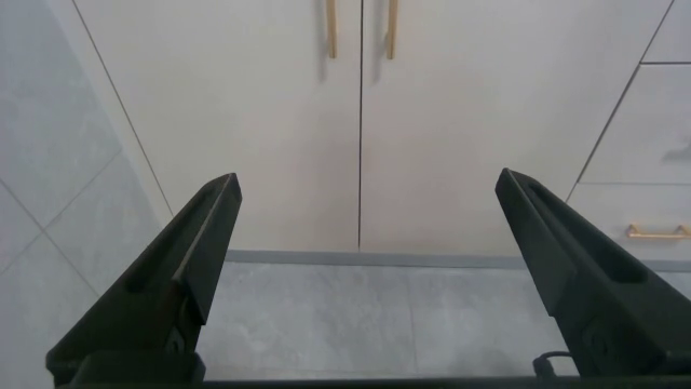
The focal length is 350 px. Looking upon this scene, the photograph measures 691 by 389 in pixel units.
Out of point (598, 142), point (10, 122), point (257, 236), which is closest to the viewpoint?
point (10, 122)

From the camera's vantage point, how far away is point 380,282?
0.903 m

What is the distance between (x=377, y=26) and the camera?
0.482m

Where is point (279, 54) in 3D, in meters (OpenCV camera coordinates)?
(-0.095, -0.209, 0.513)

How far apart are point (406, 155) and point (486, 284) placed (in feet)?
1.530

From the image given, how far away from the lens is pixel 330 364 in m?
0.768

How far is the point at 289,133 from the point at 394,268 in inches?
19.40

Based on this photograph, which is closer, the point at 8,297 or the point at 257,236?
the point at 8,297

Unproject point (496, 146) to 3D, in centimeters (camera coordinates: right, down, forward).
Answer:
(26.5, -8.8, 60.7)

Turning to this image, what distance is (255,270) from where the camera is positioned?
936mm

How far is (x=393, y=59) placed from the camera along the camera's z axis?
512 millimetres

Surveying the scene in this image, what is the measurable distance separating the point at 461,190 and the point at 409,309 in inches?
13.44

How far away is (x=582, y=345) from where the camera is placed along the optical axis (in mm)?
83

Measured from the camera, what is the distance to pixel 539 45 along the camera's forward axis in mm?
490

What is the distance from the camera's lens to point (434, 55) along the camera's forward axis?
50.5 cm

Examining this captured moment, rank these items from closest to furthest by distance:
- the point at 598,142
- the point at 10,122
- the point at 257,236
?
the point at 10,122, the point at 598,142, the point at 257,236

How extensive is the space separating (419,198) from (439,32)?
1.025 ft

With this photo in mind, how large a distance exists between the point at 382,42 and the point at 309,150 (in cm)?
22.3

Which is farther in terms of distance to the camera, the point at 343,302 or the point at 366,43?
the point at 343,302

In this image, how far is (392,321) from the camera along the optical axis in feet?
2.735

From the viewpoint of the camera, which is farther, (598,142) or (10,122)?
(598,142)

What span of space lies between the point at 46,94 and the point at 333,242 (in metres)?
0.560

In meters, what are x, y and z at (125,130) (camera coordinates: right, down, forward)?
(-0.385, -0.118, 0.614)
